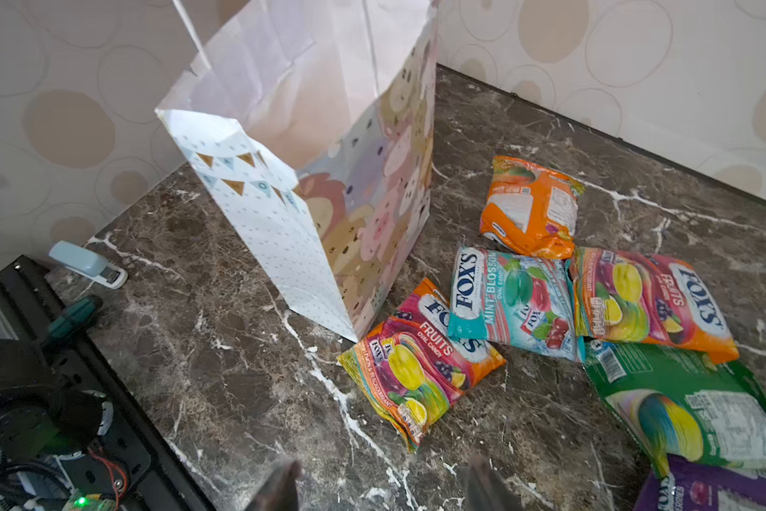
> With sorted(objs, key=lambda o: -o.x), would the orange packet seen at <528, 215> appear after or before a detection at the image's centre column?
before
> Reading the image from right to left, which do you come to first, the green snack packet seen at <692, 406> or the orange packet seen at <528, 215>?
the green snack packet
> In pixel coordinates with the origin at the top-left and y increasing downward, which has the larger y value: the green snack packet seen at <692, 406> or the orange packet seen at <528, 215>?
the green snack packet
> If you scatter-plot the objects' pixel coordinates on matplotlib's default y-up axes without inverting them, which of the green snack packet seen at <692, 406> or the orange packet seen at <528, 215> is plotted higher?
the green snack packet
